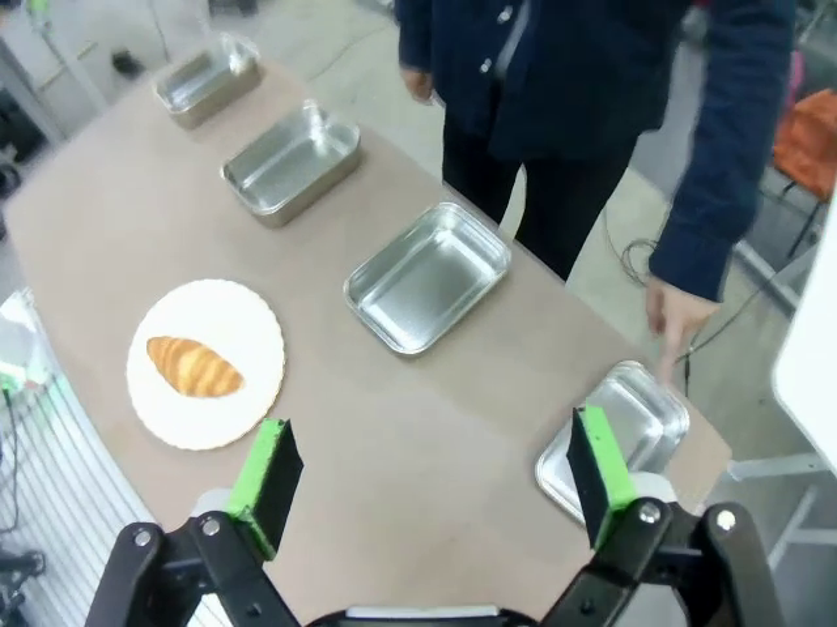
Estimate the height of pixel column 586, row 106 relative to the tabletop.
About 4.2 in
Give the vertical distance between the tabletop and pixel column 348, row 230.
About 0.0 in
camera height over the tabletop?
About 21.6 in
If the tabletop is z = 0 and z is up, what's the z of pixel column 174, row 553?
About 17.9 in
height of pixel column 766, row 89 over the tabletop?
About 12.7 in
